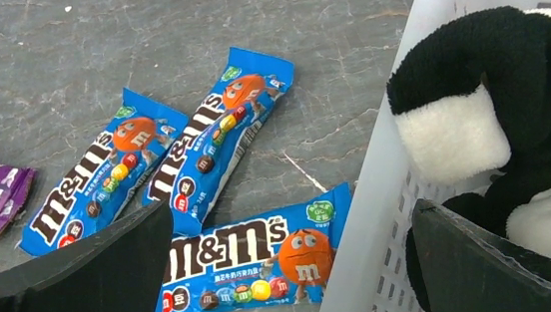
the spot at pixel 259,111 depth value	28.0 cm
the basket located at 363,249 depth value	14.5 cm
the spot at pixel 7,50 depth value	41.8 cm
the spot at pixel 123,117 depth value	30.9 cm
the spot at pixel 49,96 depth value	37.4 cm
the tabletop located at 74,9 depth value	41.2 cm
